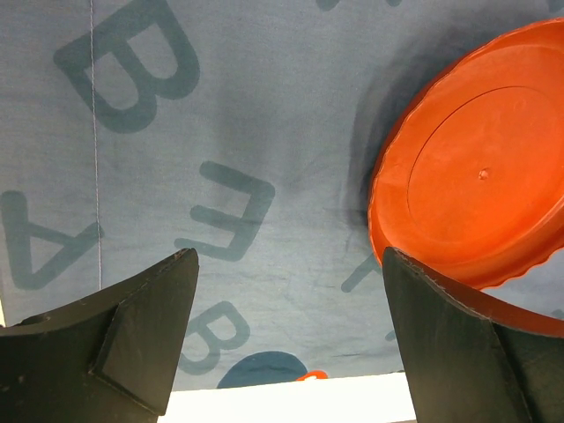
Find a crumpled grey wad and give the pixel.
No crumpled grey wad in view, so I can't say.
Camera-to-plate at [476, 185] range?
0.222 meters
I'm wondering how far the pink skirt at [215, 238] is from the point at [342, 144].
The camera can't see the pink skirt from here.
